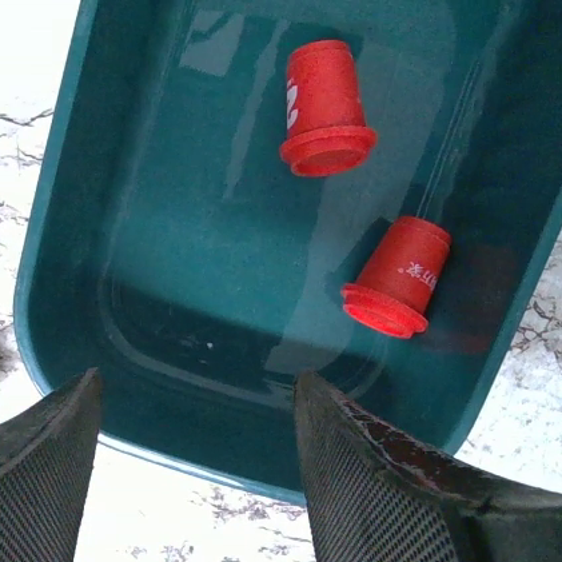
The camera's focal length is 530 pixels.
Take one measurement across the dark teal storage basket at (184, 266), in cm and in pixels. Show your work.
True span ~ 17.0 cm
Edge pixels: (24, 250), (549, 250)
Span in pixels = 549 - 24 = 525 px
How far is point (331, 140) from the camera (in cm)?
19.2
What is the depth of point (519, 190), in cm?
18.3
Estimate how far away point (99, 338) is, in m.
0.23
